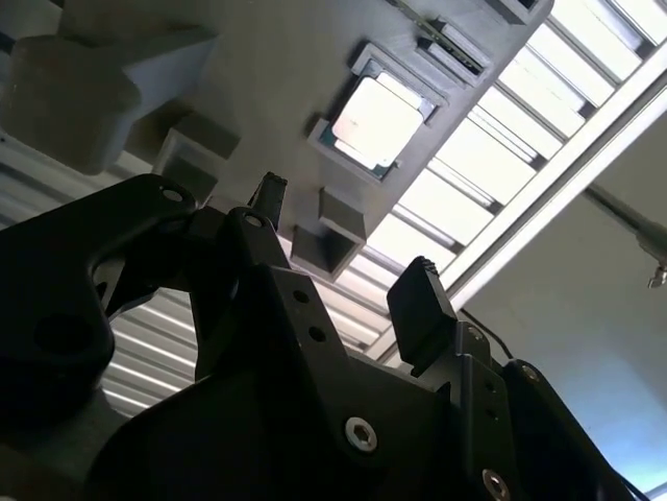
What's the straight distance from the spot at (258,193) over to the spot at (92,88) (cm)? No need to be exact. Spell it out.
five centimetres
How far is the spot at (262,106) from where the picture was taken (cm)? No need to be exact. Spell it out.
twenty-four centimetres
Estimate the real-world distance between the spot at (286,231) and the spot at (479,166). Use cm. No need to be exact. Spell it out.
fourteen centimetres
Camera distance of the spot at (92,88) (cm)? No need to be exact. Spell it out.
eleven centimetres
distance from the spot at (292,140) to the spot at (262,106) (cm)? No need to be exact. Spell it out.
three centimetres
